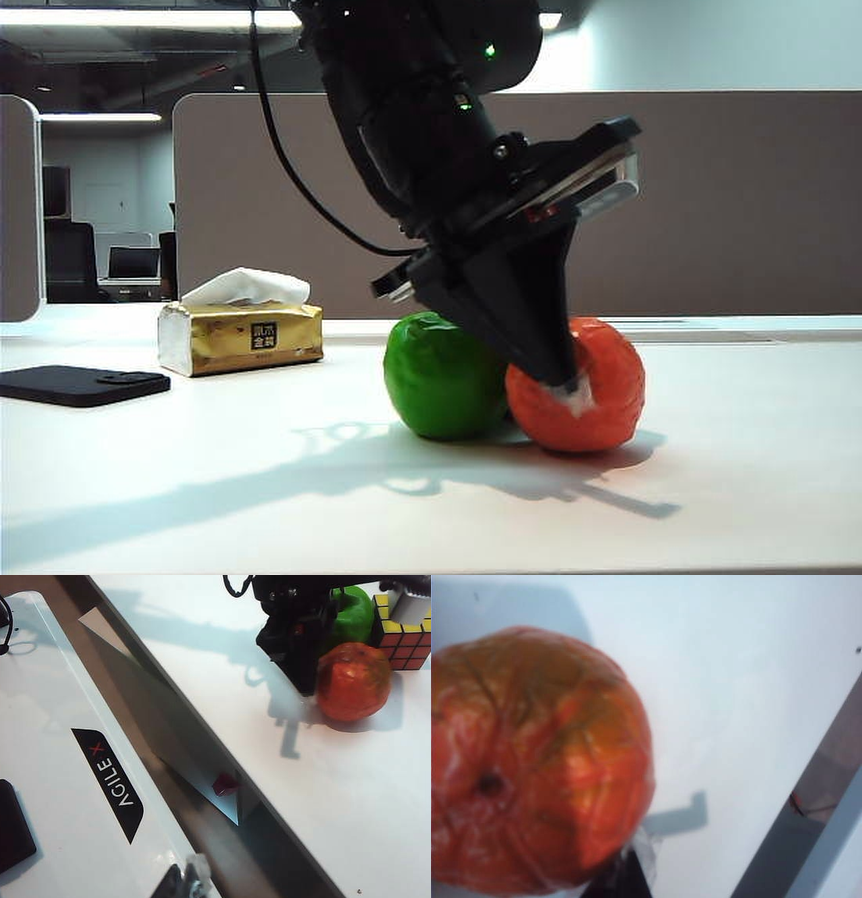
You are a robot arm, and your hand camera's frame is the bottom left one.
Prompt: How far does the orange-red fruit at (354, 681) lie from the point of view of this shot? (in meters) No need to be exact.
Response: roughly 0.32 meters

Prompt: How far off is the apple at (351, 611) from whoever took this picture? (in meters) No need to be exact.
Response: roughly 0.35 meters

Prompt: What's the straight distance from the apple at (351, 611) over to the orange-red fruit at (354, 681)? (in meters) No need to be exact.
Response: roughly 0.08 meters

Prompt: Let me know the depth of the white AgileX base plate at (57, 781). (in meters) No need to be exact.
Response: roughly 0.36 meters

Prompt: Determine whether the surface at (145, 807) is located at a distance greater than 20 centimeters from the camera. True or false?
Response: true

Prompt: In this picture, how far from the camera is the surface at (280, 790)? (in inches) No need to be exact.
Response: roughly 13 inches

